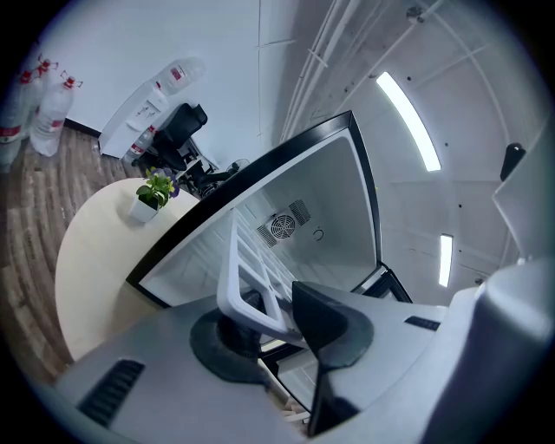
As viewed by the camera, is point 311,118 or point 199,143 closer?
point 199,143

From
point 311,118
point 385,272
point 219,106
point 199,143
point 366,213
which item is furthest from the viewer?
point 311,118

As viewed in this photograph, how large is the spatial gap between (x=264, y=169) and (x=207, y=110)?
2456 mm

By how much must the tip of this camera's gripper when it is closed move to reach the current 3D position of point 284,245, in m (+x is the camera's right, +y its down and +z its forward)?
(0.018, 0.032, 0.341)

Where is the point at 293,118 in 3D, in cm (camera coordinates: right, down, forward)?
(36.8, -237.6, 254.2)

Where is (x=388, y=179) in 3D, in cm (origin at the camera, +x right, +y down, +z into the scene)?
(253.6, -95.6, 240.7)

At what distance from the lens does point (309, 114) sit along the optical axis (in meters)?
2.775

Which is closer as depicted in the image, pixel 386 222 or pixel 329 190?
pixel 329 190

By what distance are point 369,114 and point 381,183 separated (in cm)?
161.5

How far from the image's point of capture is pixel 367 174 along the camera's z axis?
0.192 m

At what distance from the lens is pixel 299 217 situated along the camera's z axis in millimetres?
426

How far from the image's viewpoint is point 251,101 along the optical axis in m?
1.939

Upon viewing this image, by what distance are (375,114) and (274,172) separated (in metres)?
3.065

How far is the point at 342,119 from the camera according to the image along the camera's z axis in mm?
146

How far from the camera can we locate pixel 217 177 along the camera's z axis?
6.973 ft

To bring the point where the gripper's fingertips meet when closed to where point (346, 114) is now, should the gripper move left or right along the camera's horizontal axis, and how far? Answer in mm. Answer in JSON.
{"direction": "right", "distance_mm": 91}

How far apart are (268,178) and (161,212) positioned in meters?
0.465

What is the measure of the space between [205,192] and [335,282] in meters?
3.082

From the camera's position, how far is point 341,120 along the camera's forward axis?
0.480 feet

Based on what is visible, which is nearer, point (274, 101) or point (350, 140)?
point (350, 140)

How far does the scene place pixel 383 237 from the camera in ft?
11.924

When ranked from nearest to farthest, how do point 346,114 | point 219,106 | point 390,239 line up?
point 346,114 < point 219,106 < point 390,239

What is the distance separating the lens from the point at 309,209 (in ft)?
1.394

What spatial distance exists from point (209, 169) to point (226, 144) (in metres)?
0.840

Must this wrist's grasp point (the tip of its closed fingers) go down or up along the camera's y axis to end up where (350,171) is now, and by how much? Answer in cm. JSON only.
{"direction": "up", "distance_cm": 14.1}

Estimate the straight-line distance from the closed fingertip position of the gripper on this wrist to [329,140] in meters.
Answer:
0.182

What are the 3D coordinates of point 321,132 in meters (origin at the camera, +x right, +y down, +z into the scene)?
(0.057, -0.117, 0.148)
